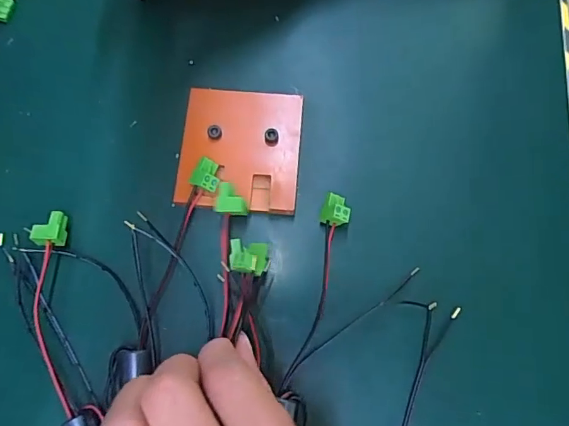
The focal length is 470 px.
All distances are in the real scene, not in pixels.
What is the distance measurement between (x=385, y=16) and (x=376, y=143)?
9.8cm

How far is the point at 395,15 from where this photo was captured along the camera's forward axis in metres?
0.332

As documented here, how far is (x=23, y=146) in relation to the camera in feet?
0.982

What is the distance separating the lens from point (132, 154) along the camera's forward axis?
29.7 centimetres

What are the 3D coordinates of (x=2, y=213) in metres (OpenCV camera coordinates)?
(-0.173, 0.001, 0.288)

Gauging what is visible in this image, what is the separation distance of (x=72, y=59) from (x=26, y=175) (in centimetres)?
8.7

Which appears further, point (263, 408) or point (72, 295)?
point (72, 295)

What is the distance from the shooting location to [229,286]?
266mm

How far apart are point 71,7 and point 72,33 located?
0.022 metres

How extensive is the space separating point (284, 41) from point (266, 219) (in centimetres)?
12.6

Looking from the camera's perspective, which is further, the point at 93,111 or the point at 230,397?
the point at 93,111

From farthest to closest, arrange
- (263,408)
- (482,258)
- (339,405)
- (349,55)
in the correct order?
(349,55) → (482,258) → (339,405) → (263,408)

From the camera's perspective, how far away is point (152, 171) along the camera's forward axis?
29.3cm

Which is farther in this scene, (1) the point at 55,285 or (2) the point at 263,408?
(1) the point at 55,285

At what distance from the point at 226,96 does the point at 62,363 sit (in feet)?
0.601

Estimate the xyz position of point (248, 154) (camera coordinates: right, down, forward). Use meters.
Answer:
(-0.022, -0.036, 0.288)

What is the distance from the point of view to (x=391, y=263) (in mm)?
278

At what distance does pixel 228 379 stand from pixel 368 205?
0.469ft

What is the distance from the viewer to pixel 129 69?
311 millimetres

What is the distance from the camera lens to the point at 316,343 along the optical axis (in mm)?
265

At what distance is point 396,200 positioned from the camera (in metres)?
0.292

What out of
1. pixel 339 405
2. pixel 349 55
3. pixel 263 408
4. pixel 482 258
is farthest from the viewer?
pixel 349 55

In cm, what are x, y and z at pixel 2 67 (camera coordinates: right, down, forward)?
(-18.8, -9.8, 31.5)
